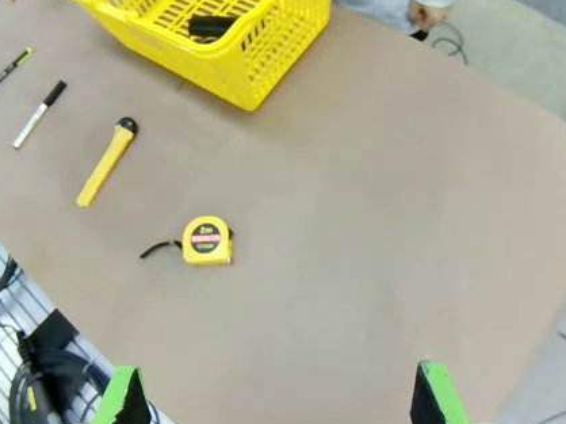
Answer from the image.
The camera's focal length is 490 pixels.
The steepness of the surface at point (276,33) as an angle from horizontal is 79°.
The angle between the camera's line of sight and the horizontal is 67°.
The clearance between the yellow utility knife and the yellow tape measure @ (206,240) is 4.8 in.
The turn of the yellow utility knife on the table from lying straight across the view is 63°.
